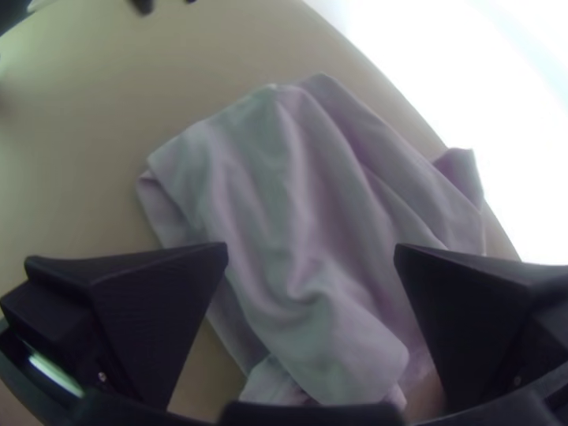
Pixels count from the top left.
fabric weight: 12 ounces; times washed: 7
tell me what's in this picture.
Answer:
a crumpled, pale purple-grey piece of fabric lies on a beige surface, with two dark gripper jaws in front and a bright white area at the upper right.
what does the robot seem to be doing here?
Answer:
probably picking up or folding fabric
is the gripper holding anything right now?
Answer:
no, its jaws are open and don't seem to be gripping anything.
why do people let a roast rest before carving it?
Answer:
resting helps the meat keep more of its juices when it's cut.
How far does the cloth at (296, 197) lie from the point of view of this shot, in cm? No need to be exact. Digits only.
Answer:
17
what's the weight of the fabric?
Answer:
12 ounces
